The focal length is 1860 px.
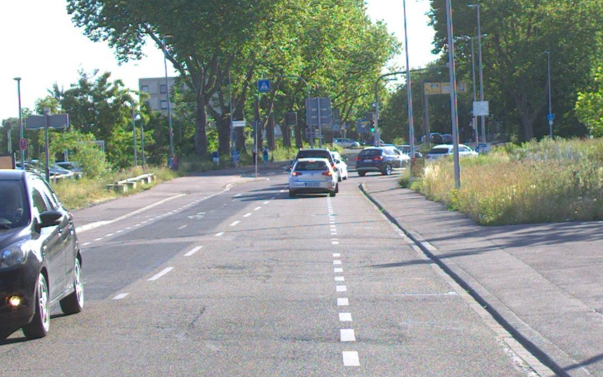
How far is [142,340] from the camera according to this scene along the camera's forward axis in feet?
49.4

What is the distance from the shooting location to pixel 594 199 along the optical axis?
1473 inches

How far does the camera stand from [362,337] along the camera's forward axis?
15212 millimetres

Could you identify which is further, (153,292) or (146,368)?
(153,292)

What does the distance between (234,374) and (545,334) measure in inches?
151

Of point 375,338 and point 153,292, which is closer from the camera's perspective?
point 375,338

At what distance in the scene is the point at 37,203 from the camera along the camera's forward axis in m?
18.7

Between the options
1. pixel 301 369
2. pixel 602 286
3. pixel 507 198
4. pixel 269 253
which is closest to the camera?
pixel 301 369

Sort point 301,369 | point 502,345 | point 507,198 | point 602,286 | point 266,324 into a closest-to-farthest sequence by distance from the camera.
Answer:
point 301,369 < point 502,345 < point 266,324 < point 602,286 < point 507,198

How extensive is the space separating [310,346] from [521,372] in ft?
6.75

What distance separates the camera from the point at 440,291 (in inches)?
785

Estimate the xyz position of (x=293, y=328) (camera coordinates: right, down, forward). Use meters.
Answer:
(-0.07, 1.19, 16.06)

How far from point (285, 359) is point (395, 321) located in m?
2.95

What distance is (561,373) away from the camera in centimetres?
1295

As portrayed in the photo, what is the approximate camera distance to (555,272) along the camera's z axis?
2167 centimetres

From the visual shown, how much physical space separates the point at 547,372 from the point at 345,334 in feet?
9.41

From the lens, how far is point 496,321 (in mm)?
16442

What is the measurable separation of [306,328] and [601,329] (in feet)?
8.32

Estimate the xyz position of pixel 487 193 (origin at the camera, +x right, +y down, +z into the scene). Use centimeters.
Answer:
(433, 10, 4336)

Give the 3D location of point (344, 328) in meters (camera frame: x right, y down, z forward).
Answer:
(0.37, 1.19, 16.06)

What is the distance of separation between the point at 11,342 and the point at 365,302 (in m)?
4.45

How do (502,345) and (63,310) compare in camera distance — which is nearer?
(502,345)

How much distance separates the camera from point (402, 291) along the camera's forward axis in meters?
20.0
